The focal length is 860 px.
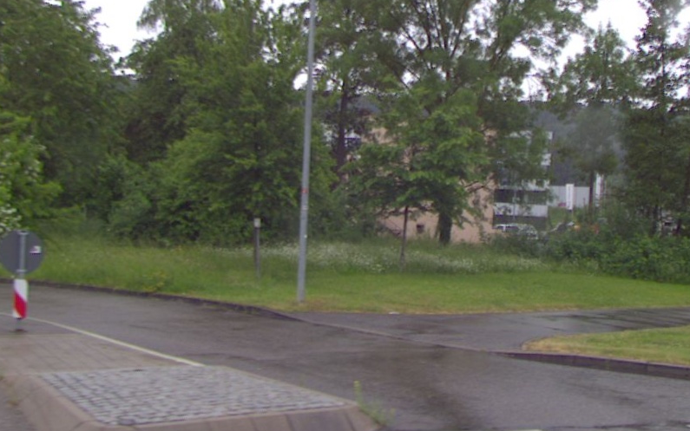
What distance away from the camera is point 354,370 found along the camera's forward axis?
9590 millimetres

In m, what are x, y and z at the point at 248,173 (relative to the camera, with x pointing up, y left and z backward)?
(1.04, 2.46, -22.33)

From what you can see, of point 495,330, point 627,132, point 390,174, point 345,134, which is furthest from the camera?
point 345,134

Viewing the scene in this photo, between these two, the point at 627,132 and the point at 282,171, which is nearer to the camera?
the point at 282,171

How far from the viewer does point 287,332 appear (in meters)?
13.3

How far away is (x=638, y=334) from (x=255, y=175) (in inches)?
421

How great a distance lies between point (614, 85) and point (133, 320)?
3253 cm

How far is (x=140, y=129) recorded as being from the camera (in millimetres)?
41335

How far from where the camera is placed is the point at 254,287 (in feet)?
62.3

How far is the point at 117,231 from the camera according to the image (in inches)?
1070

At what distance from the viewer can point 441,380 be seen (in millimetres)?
9187

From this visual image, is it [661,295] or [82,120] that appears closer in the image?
[661,295]

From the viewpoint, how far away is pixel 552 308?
19185mm

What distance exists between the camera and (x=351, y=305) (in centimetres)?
1699

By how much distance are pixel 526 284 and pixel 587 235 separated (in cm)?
1179

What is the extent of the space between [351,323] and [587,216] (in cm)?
2299

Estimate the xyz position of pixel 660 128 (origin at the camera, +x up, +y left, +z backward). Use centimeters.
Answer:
(357, -1358, -3700)

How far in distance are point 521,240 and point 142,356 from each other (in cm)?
2921

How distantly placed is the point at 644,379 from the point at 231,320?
691 centimetres

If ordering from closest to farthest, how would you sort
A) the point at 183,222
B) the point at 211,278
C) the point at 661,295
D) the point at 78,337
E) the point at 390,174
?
the point at 78,337 < the point at 211,278 < the point at 661,295 < the point at 390,174 < the point at 183,222

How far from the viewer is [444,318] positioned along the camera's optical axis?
1603cm

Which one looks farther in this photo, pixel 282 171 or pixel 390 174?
pixel 390 174

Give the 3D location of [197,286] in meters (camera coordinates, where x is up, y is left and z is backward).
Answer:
(-1.47, 3.13, -18.41)
